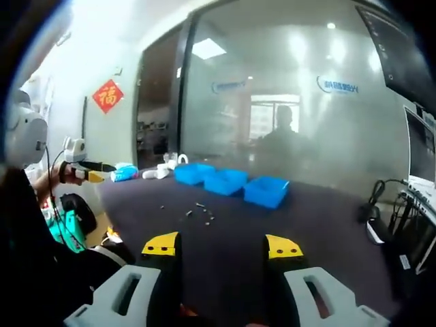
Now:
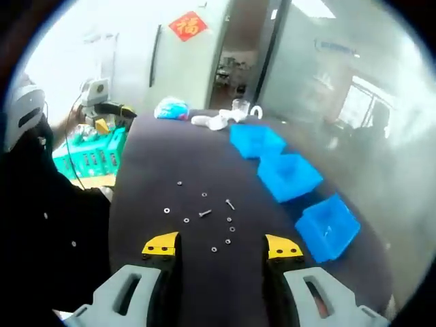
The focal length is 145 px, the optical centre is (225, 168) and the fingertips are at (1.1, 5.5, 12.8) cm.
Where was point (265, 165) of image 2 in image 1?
[208, 181]
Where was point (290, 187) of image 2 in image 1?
[232, 183]
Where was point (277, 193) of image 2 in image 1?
[224, 191]
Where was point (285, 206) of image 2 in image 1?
[232, 196]
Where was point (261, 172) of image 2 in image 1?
[207, 186]
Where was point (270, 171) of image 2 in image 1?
[214, 181]
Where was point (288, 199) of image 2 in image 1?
[232, 191]
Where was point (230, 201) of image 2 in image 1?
[198, 203]
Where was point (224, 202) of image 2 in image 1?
[196, 205]
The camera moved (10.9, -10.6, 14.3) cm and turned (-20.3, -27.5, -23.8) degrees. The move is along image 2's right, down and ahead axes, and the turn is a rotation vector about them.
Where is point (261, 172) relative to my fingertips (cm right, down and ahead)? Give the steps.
Same point in image 1: (207, 186)
Lens distortion: small
Without the rotation = (207, 186) rotated by (20.3, 27.5, 23.8) degrees = (283, 140)
Disparity in y = 140 - 172 = -32 px
Pixels from centre = 140 - 168 = -28 px
Depth = (focal length * move down - pixels from centre * move ahead) / disparity = (145 * (-10.6) - (-28) * 14.3) / (-32) = (-1537 - (-400.4)) / (-32) = -1136.6 / (-32) = 35.5 cm
Right of the camera ~ 9.1 cm
Down from the camera ~ 1.1 cm
From the fingertips = (right, down, depth) - fingertips = (9.1, 1.1, 35.5) - (1.1, 5.5, 12.8) = (8.0, -4.4, 22.7) cm
Between the fingers? no
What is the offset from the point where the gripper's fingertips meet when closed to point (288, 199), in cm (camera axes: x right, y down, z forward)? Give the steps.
Same point in image 1: (232, 191)
Lens distortion: small
Without the rotation = (232, 191) rotated by (20.3, 27.5, 23.8) degrees = (308, 156)
Disparity in y = 156 - 199 = -43 px
Pixels from centre = 156 - 168 = -12 px
Depth = (focal length * move down - pixels from centre * move ahead) / disparity = (145 * (-10.6) - (-12) * 14.3) / (-43) = (-1537 - (-171.6)) / (-43) = -1365.4 / (-43) = 31.8 cm
Right of the camera ~ 15.1 cm
Down from the camera ~ 7.5 cm
From the fingertips = (right, down, depth) - fingertips = (15.1, 7.5, 31.8) - (1.1, 5.5, 12.8) = (14.0, 2.0, 19.0) cm
Between the fingers? no
